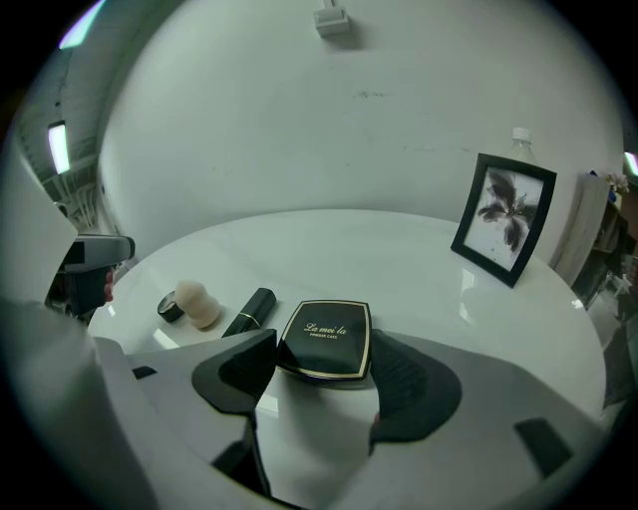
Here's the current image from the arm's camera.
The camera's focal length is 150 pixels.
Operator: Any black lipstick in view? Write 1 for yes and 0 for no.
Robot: 1
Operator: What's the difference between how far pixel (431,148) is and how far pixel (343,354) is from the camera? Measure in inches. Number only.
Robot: 8.7
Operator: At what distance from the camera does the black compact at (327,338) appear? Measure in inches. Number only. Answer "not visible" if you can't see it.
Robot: 3.6
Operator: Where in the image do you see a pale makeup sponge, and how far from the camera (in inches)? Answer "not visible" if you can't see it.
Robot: (200,303), 5.1 in
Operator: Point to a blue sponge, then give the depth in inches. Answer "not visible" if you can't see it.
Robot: not visible
